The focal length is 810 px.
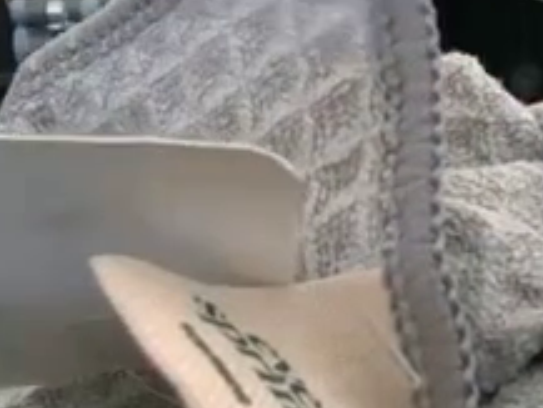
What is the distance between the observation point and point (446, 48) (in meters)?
0.195

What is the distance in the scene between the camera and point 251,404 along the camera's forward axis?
0.075 meters

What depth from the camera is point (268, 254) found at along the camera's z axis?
102 mm

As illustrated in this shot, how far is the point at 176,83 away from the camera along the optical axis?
11.5cm

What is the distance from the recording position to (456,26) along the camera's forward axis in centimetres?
19.1

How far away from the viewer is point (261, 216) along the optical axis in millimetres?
101
